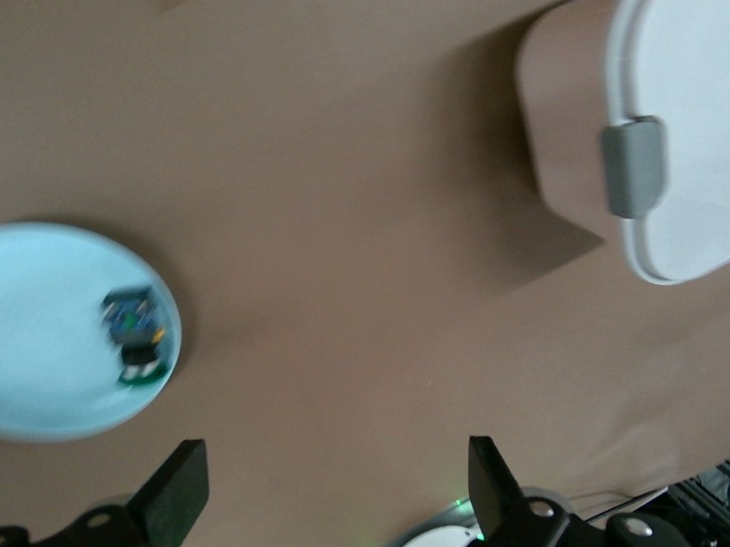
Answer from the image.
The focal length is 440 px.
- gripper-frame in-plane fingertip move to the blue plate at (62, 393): left 26 centimeters / down 6 centimeters
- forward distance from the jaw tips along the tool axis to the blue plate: 21 centimeters
